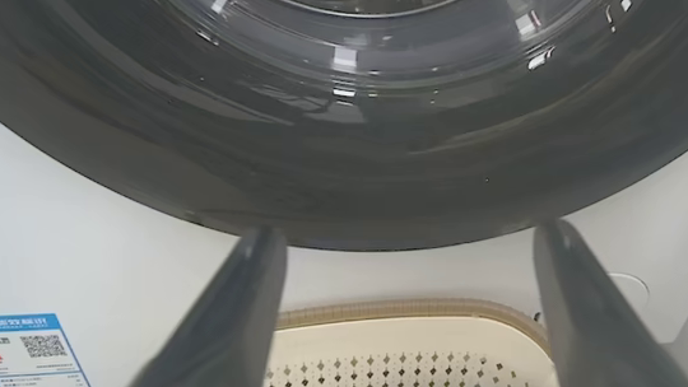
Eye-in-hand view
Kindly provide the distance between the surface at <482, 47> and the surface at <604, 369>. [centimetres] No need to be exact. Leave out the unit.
30
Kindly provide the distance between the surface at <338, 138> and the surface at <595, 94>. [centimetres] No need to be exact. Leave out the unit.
15
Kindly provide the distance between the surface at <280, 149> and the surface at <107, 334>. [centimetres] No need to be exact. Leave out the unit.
23
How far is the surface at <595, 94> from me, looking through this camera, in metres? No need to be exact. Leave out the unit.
0.33
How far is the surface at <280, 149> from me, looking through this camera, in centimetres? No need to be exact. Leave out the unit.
36
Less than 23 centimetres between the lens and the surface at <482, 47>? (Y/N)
N.
